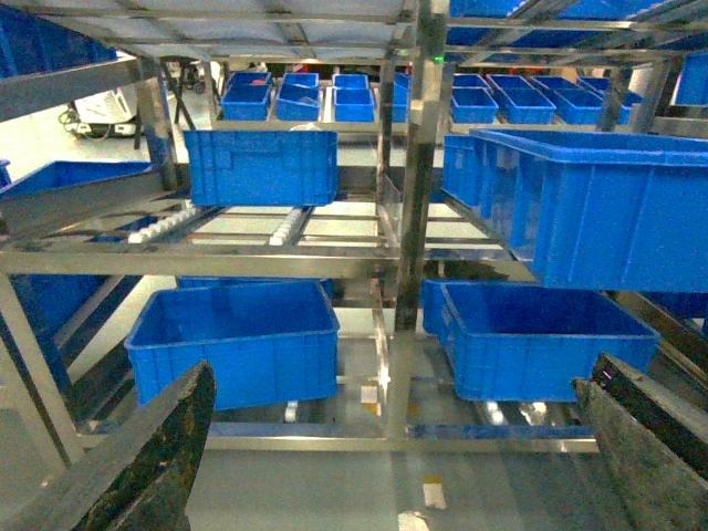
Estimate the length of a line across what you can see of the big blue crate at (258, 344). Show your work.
Physical size ≈ 40.4 cm
Endpoints: (129, 355), (336, 338)
Size in the image = sqrt((336 - 129)^2 + (355 - 338)^2) = 208 px
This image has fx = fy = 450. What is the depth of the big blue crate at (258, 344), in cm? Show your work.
Depth = focal length * physical size / size in the image = 450 * 40.4 / 208 = 87.4 cm
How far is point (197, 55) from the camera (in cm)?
113.7
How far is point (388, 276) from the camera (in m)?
0.721
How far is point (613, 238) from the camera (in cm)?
53.3
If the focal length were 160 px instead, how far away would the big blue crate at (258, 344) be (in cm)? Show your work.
Depth = focal length * physical size / size in the image = 160 * 40.4 / 208 = 31.1 cm
